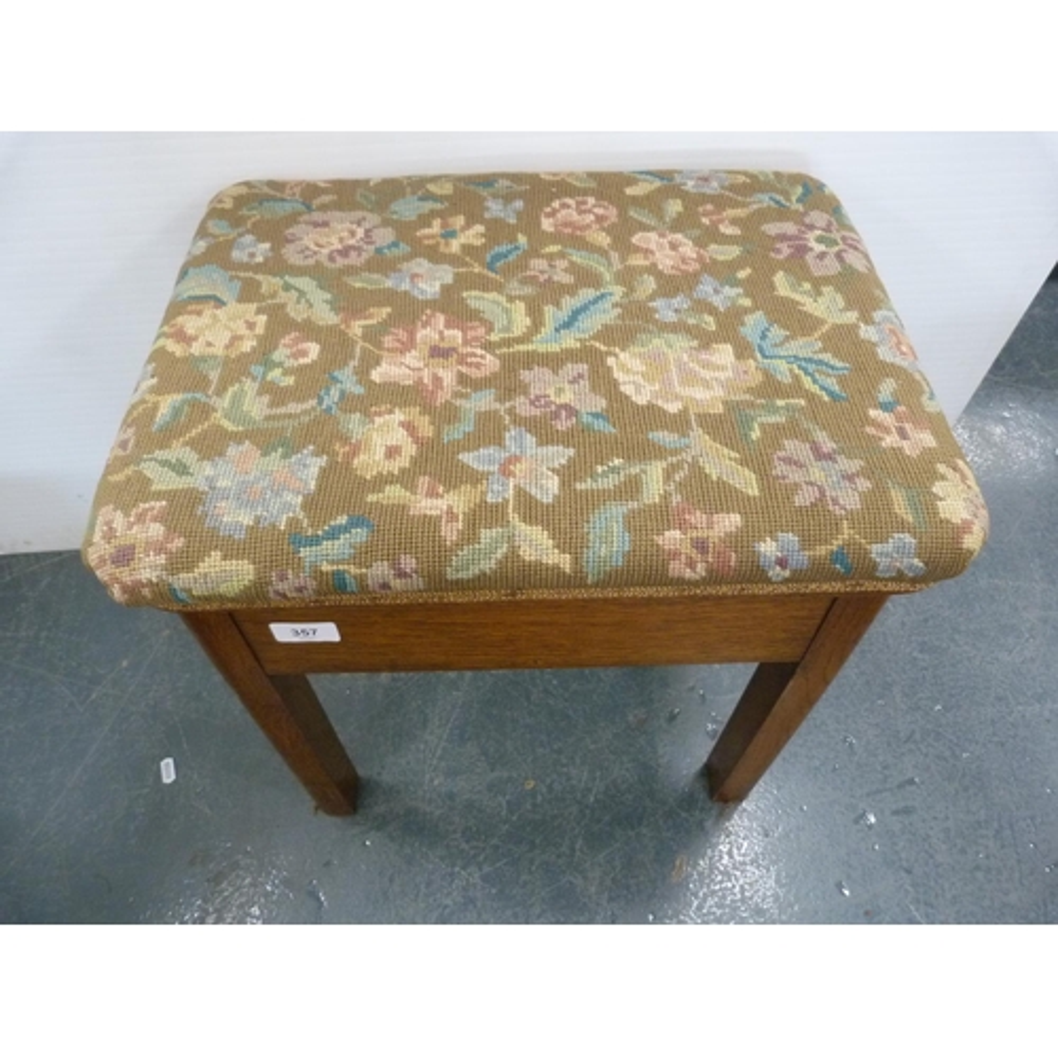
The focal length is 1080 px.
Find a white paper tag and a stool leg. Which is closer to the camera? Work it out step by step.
White paper tag: pixel (305, 633), depth ≈ 62.8 cm
Stool leg: pixel (282, 714), depth ≈ 71.7 cm
Depths: 62.8 < 71.7
Answer: white paper tag
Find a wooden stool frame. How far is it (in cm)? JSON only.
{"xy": [538, 644], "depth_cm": 64.7}
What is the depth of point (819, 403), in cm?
59.8
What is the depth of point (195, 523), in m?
0.557
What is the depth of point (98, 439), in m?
0.956
